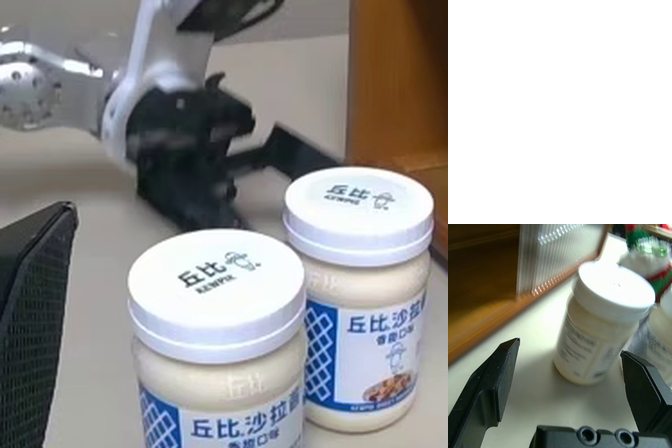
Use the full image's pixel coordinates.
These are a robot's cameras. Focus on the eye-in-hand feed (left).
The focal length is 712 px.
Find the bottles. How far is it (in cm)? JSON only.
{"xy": [358, 296], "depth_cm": 24.6}
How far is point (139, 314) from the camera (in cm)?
20.6
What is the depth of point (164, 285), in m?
0.213
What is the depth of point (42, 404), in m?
0.088
